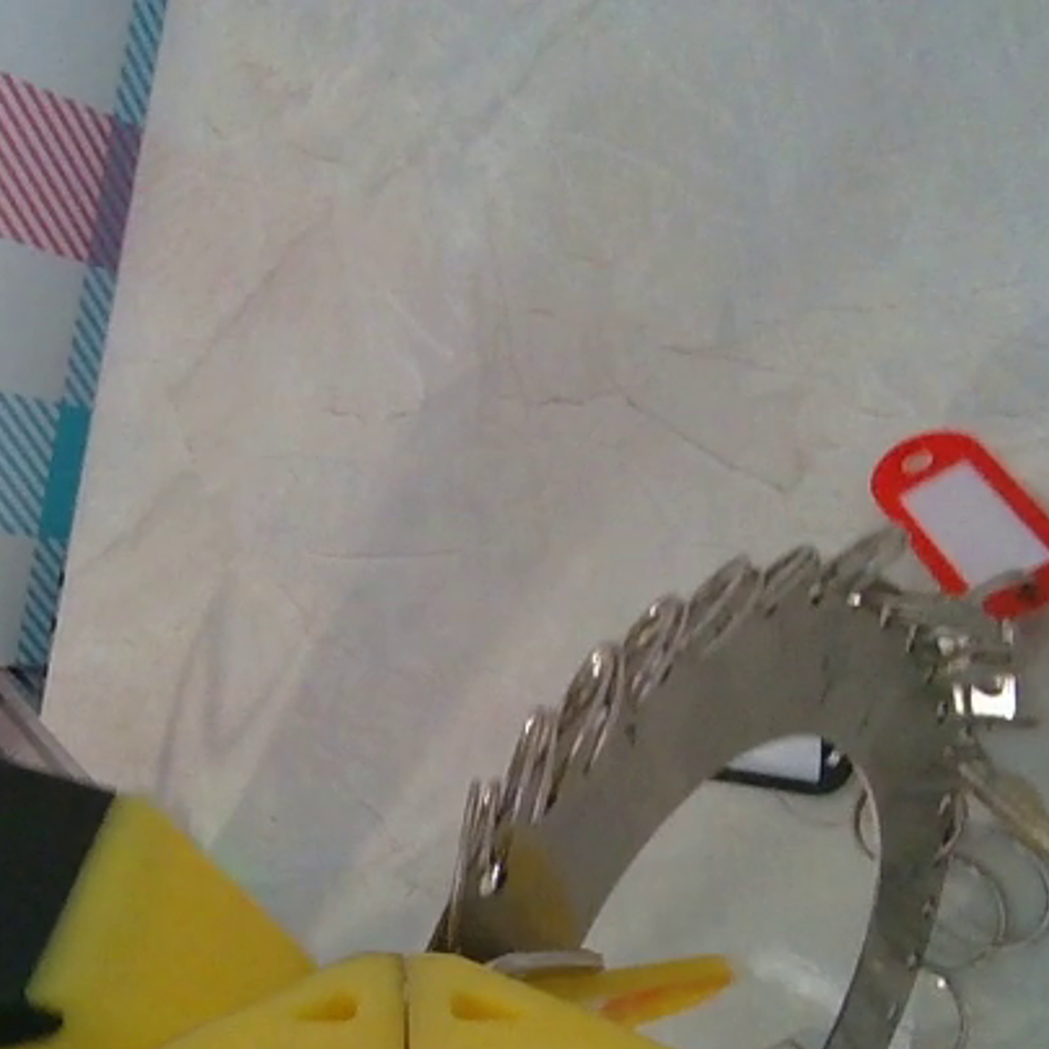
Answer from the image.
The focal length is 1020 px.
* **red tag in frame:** Yes.
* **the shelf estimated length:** Not in the image.
